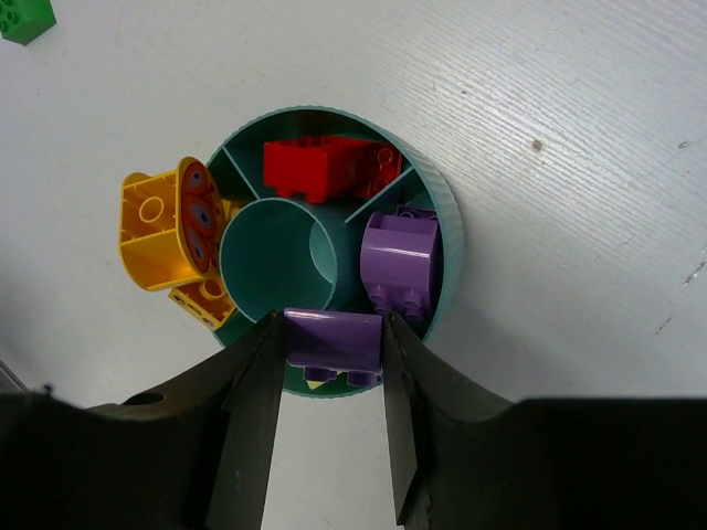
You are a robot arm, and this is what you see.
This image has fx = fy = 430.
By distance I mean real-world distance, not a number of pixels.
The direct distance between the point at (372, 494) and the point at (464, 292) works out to 17.8 cm.
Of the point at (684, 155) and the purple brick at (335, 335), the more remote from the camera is the point at (684, 155).
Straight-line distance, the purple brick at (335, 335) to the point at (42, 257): 43.3 cm.
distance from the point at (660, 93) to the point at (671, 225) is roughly 7.2 cm
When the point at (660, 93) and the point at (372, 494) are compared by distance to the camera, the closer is the point at (660, 93).
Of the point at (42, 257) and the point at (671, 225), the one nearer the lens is the point at (671, 225).
